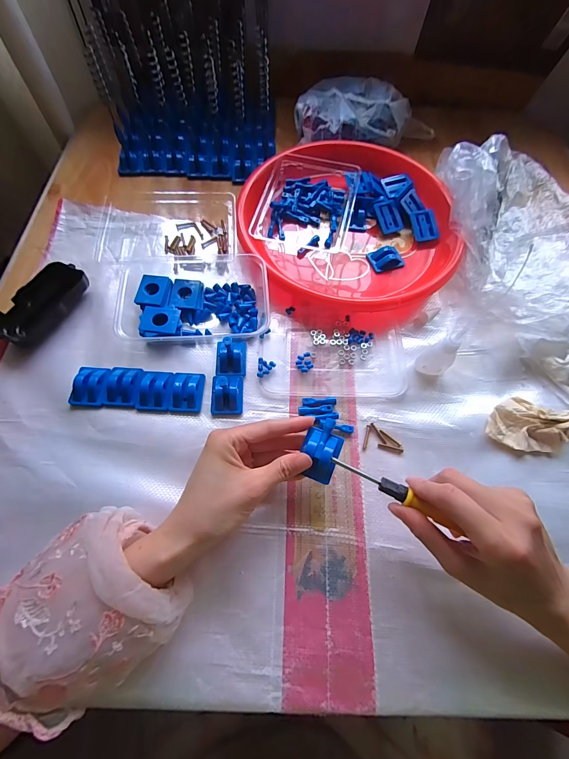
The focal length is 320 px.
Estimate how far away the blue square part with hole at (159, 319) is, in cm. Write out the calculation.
Endpoints: (139, 322), (181, 322)
Actual size ≈ 4.8 cm
Size in pixels = 181 - 139 = 42 px
Depth = focal length × actual size / size in pixels = 320 × 4.8 / 42 = 36.6 cm
